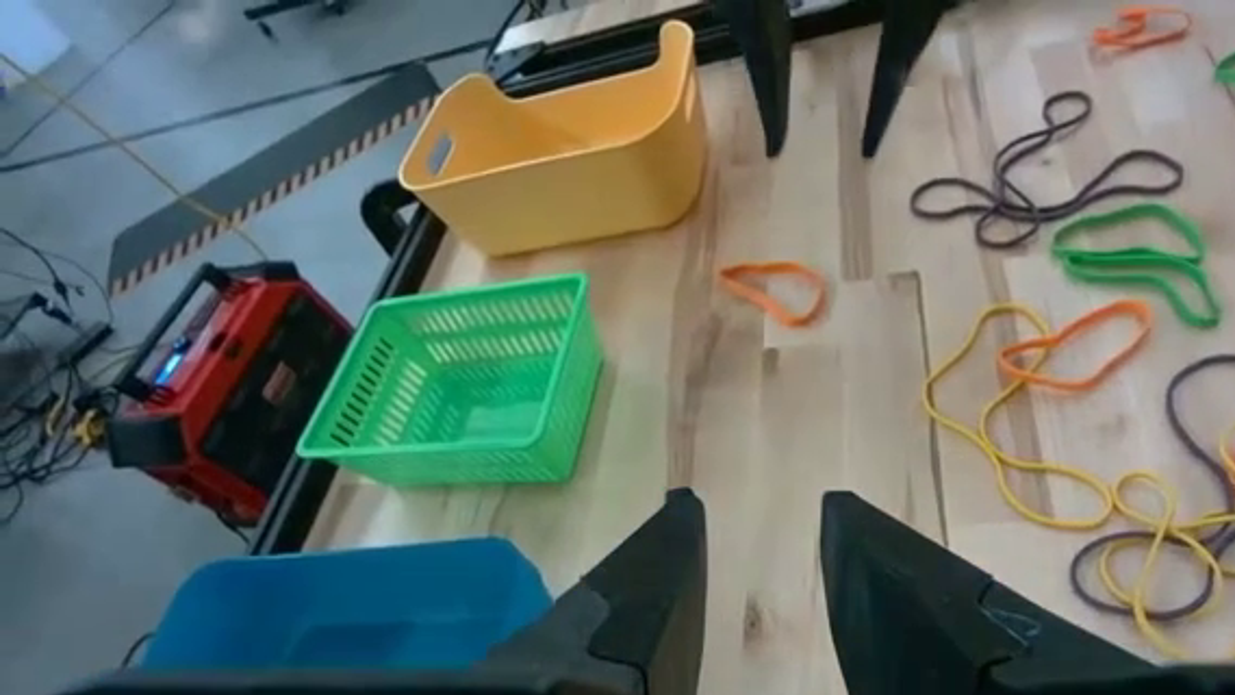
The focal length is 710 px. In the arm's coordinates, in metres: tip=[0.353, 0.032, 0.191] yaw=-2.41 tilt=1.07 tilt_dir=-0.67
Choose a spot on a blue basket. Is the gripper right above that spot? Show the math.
Blue basket: at (406, 607)
Going straight down, the gripper lands: below the image
Error right in the image ≈ -0.218 m
Error up in the image ≈ 0.086 m
Image right, in the arm's axes = (cos(yaw), sin(yaw)) = (cos(-2.41), sin(-2.41)) = (-0.744, -0.668)
Image up, in the arm's axes = (-sin(yaw), cos(yaw)) = (0.668, -0.744)
Move = error right × image right + error up × image up = -0.218 × (-0.744, -0.668) + 0.086 × (0.668, -0.744) = (0.220, 0.082) m
Target = tip + move = (0.353, 0.032) + (0.220, 0.082) = (0.573, 0.114) m
Length of the move = √(0.220² + 0.082²) = 0.235 m
Lined up (within 0.02 m)? 0.235 ≥ 0.02, so no
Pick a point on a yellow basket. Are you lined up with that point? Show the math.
Yellow basket: at (561, 166)
Going straight down, the gripper lands: below the image
Error right in the image ≈ -0.134 m
Error up in the image ≈ 0.326 m
Image right, in the arm's axes = (cos(yaw), sin(yaw)) = (cos(-2.41), sin(-2.41)) = (-0.744, -0.668)
Image up, in the arm's axes = (-sin(yaw), cos(yaw)) = (0.668, -0.744)
Move = error right × image right + error up × image up = -0.134 × (-0.744, -0.668) + 0.326 × (0.668, -0.744) = (0.317, -0.153) m
Target = tip + move = (0.353, 0.032) + (0.317, -0.153) = (0.670, -0.121) m
Length of the move = √(0.317² + (-0.153)²) = 0.352 m
Lined up (within 0.02 m)? 0.352 ≥ 0.02, so no
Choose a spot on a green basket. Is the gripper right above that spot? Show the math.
Green basket: at (456, 402)
Going straight down, the gripper lands: below the image
Error right in the image ≈ -0.228 m
Error up in the image ≈ 0.222 m
Image right, in the arm's axes = (cos(yaw), sin(yaw)) = (cos(-2.41), sin(-2.41)) = (-0.744, -0.668)
Image up, in the arm's axes = (-sin(yaw), cos(yaw)) = (0.668, -0.744)
Move = error right × image right + error up × image up = -0.228 × (-0.744, -0.668) + 0.222 × (0.668, -0.744) = (0.318, -0.013) m
Target = tip + move = (0.353, 0.032) + (0.318, -0.013) = (0.671, 0.019) m
Length of the move = √(0.318² + (-0.013)²) = 0.318 m
Lined up (within 0.02 m)? 0.318 ≥ 0.02, so no
